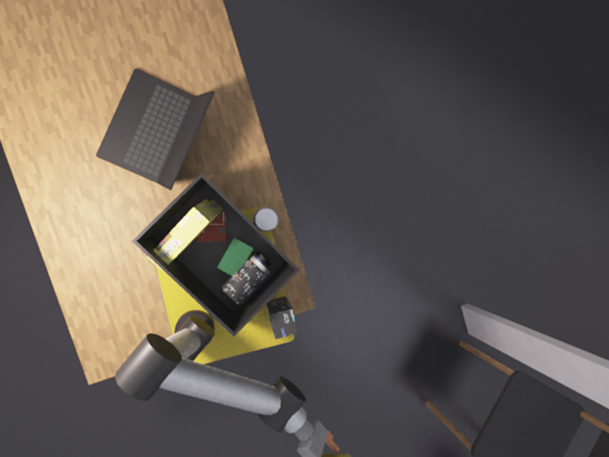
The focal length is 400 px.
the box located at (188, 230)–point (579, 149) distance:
2.3 m
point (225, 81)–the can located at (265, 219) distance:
0.5 m
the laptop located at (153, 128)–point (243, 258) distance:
0.5 m
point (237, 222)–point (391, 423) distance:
1.6 m
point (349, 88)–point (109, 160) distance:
1.3 m
